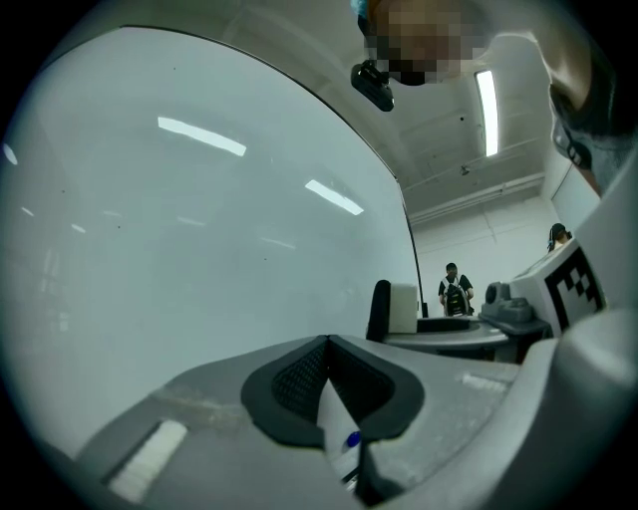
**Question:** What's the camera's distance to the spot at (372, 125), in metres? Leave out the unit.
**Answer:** 2.07

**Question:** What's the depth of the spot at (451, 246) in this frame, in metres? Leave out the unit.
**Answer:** 2.44

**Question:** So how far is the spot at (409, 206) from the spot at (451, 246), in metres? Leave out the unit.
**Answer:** 1.21

